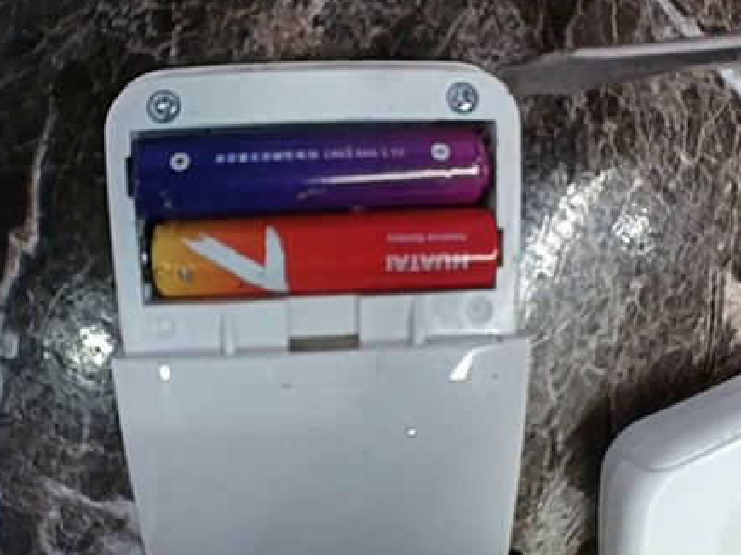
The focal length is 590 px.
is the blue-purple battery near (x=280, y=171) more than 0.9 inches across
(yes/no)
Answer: no
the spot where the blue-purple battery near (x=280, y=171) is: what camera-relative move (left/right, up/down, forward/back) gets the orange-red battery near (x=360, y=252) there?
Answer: left: 0.4 inches / up: 0.4 inches / back: 0.1 inches
